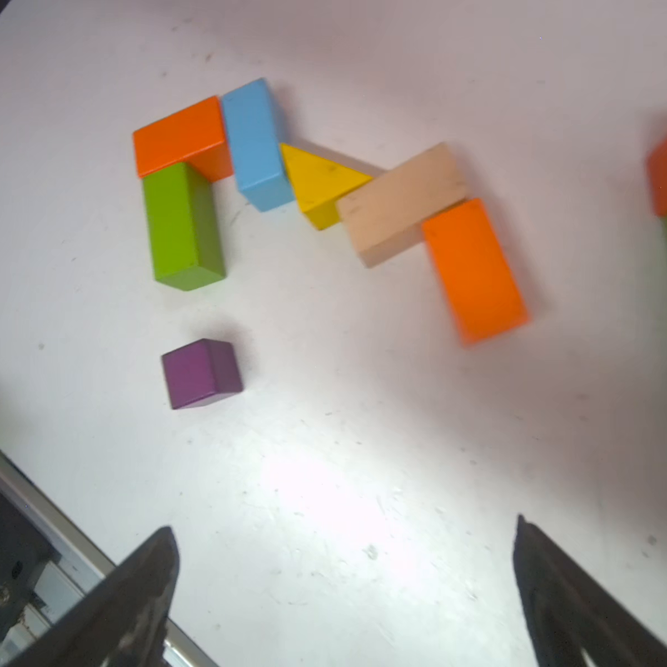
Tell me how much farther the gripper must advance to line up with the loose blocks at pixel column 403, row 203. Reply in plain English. Moving straight along its axis, the tool tip reaches the level of the loose blocks at pixel column 403, row 203 after 0.130 m.
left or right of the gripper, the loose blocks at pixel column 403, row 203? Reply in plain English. To line up with the loose blocks at pixel column 403, row 203, the gripper must shift right.
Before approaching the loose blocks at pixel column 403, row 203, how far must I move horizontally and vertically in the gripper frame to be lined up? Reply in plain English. The alignment correction needed for the loose blocks at pixel column 403, row 203 in the tool frame is 0.025 m right and 0.059 m up.
